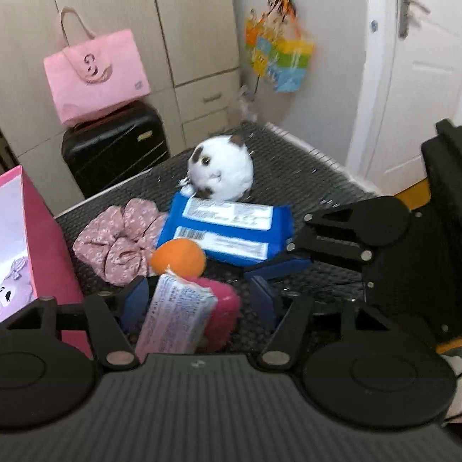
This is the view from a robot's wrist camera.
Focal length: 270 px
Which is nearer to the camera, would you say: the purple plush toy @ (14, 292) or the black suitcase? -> The closer one is the purple plush toy.
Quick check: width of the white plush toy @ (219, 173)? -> Probably around 2.8 inches.
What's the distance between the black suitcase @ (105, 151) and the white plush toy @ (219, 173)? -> Around 25.4 inches, point to point.
